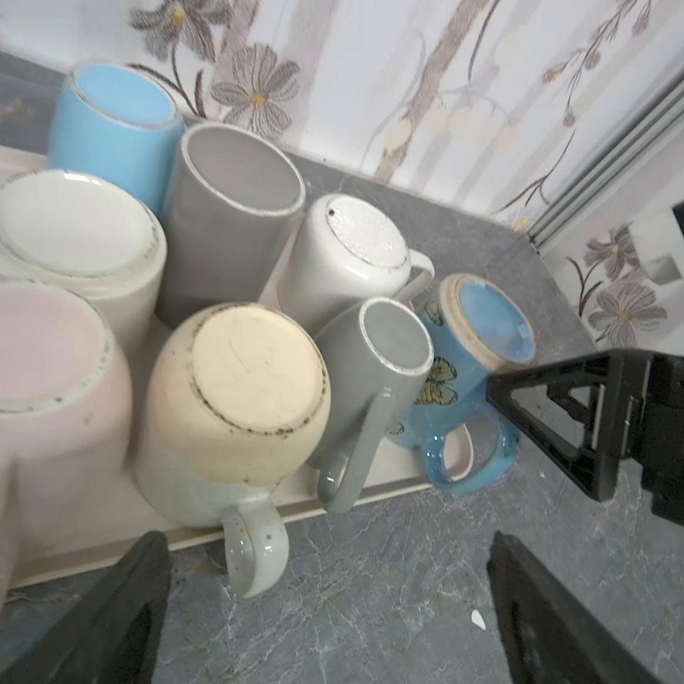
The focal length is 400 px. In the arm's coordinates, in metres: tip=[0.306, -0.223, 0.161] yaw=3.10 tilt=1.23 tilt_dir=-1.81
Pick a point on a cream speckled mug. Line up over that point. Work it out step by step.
Cream speckled mug: pixel (243, 381)
Going straight down, the gripper lands at: (183, 627)
Error right in the image: about -0.012 m (measured parallel to the ground, though from here the point appears right of the landing spot)
Error up in the image: about 0.077 m
Image right, in the arm's axes = (cos(yaw), sin(yaw)) = (cos(3.10), sin(3.10)) = (-0.999, 0.042)
Image up, in the arm's axes = (-sin(yaw), cos(yaw)) = (-0.042, -0.999)
Move = error right * image right + error up * image up = -0.012 * (-0.999, 0.042) + 0.077 * (-0.042, -0.999) = (0.009, -0.077) m
New position = tip + move = (0.306, -0.223) + (0.009, -0.077) = (0.315, -0.300) m
Length of the move = sqrt(0.009^2 + (-0.077)^2) = 0.078 m
Lined up to begin with (within 0.02 m)? 0.078 >= 0.02, so no
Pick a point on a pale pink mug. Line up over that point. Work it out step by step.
Pale pink mug: pixel (17, 343)
Going straight down, the gripper lands at: (183, 627)
Error right in the image: about -0.092 m
Error up in the image: about 0.061 m
Image right, in the arm's axes = (cos(yaw), sin(yaw)) = (cos(3.10), sin(3.10)) = (-0.999, 0.042)
Image up, in the arm's axes = (-sin(yaw), cos(yaw)) = (-0.042, -0.999)
Move = error right * image right + error up * image up = -0.092 * (-0.999, 0.042) + 0.061 * (-0.042, -0.999) = (0.089, -0.065) m
New position = tip + move = (0.306, -0.223) + (0.089, -0.065) = (0.395, -0.288) m
Length of the move = sqrt(0.089^2 + (-0.065)^2) = 0.110 m
Lined up to begin with (within 0.02 m)? 0.110 >= 0.02, so no
